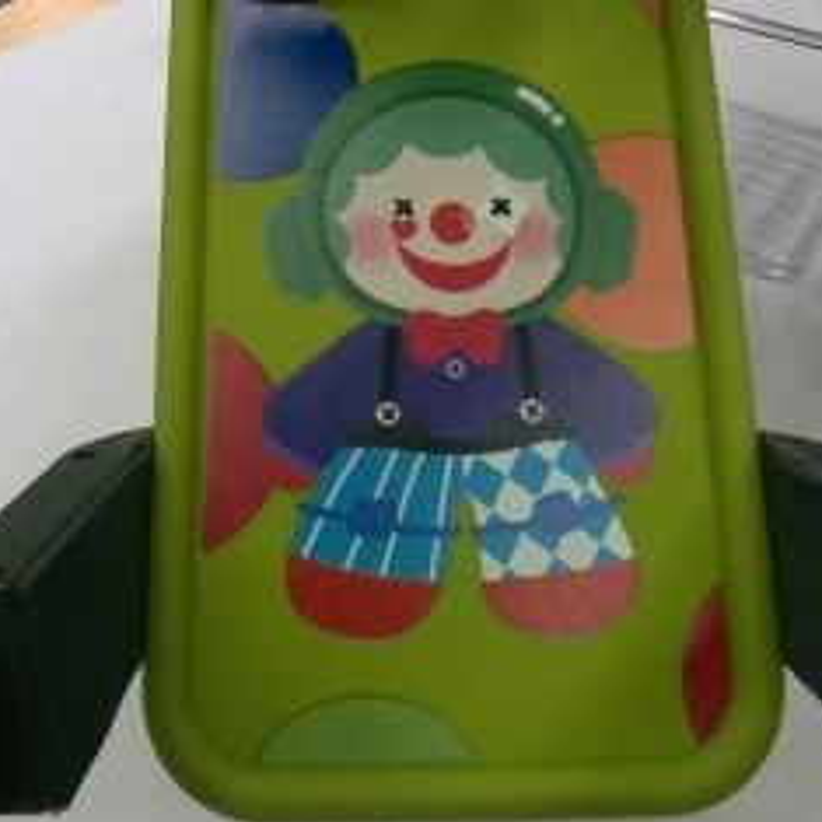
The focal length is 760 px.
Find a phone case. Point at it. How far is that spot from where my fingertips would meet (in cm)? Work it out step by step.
Where the fingertips would meet: at (453, 470), depth ≈ 11.4 cm
Phone case: at (463, 613), depth ≈ 8.5 cm
Ahead = object depth - fingertip depth = 8.5 - 11.4 = -2.9 cm
Right of the fingertips ≈ -0.1 cm
Down from the fingertips ≈ 1.4 cm
Total distance = √(ahead² + right² + down²) = √((-2.9)² + (-0.1)² + 1.4²) = 3.2 cm
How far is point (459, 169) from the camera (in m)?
0.094
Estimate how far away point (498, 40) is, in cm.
9.7
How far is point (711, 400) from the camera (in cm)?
9.0
